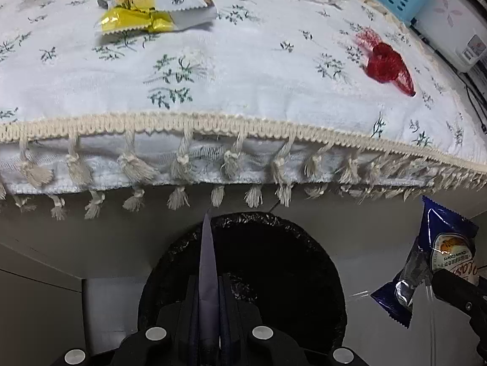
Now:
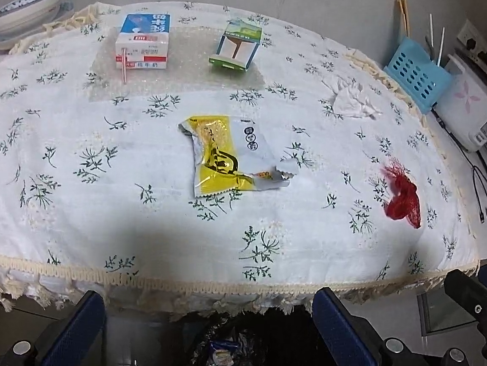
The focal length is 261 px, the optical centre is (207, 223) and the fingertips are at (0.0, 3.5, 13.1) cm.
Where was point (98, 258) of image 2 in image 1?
out of view
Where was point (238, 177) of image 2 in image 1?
[152, 17]
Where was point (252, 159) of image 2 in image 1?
[175, 7]
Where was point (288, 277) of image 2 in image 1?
[222, 103]
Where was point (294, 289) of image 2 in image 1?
[237, 124]
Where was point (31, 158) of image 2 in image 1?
out of view
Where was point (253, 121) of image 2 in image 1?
out of view
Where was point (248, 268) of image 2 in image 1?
[155, 91]
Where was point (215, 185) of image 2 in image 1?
[120, 22]
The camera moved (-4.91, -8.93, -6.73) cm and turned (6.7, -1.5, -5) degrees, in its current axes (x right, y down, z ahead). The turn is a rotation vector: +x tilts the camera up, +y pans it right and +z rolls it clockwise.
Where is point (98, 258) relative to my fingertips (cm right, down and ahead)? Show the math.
Same point in image 1: out of view, so can't triangulate
Depth by eye ≈ 18.2 cm
Right of the camera ≈ -8.1 cm
Down from the camera ≈ 2.6 cm
Offset = (right, down, depth) − fingertips = (-8.1, 2.6, 18.2) − (0.0, 3.5, 13.1) = (-8.1, -0.9, 5.1) cm
If I closed now, would that point be between the fingertips? no
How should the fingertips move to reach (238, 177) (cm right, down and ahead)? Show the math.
Same point in image 1: (152, 17)
Lens distortion: too large to triangulate
Depth by eye ≈ 21.8 cm
Right of the camera = (x − centre x) × depth ÷ focal length = (238 − 207) × 21.8 ÷ 261 = 2.6 cm
Down from the camera = (y − centre y) × depth ÷ focal length = (177 − 223) × 21.8 ÷ 261 = -3.8 cm
Offset = (right, down, depth) − fingertips = (2.6, -3.8, 21.8) − (0.0, 3.5, 13.1) = (2.6, -7.3, 8.7) cm
If I closed now, would that point be between the fingertips? no
